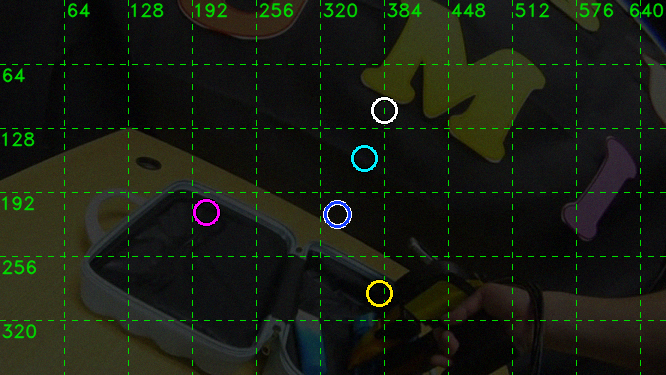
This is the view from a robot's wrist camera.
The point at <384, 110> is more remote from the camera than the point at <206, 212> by 20 centimetres.
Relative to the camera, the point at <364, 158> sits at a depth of 79 centimetres.
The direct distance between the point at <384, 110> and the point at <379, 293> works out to 41 centimetres.
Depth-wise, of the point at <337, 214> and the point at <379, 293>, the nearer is the point at <379, 293>.
